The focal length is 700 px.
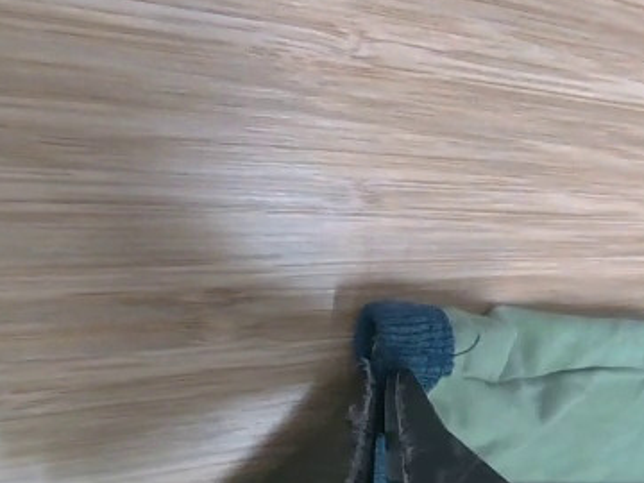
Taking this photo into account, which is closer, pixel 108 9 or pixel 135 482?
pixel 108 9

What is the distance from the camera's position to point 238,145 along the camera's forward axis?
133 millimetres

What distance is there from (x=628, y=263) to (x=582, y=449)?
0.056 metres

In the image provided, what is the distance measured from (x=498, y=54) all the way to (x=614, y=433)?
11.9 cm

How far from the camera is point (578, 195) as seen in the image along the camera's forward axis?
0.561ft

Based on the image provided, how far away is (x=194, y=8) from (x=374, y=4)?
0.034 meters

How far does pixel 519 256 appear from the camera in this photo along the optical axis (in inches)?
6.63

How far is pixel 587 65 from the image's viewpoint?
161 millimetres

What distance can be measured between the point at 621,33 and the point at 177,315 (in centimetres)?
12.0

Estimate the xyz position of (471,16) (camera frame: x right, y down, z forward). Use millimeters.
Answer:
(31, -46, 145)

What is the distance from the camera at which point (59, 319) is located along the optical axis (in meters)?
0.128

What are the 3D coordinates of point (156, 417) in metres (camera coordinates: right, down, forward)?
(-0.032, 0.035, 0.140)

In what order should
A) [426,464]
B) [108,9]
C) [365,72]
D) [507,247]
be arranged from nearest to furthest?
1. [426,464]
2. [108,9]
3. [365,72]
4. [507,247]

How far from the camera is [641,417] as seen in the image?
0.202m

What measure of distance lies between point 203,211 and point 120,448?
4.9 centimetres

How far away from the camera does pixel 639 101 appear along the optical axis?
0.171 m

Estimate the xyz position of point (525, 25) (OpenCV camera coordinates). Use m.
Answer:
(0.044, -0.047, 0.152)

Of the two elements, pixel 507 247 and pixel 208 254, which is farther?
pixel 507 247

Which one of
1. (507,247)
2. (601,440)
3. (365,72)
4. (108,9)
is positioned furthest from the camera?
(601,440)

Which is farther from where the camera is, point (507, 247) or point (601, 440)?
point (601, 440)

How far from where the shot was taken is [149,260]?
13.1 centimetres

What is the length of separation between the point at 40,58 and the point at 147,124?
0.73 inches

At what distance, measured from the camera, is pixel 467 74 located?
0.149 m
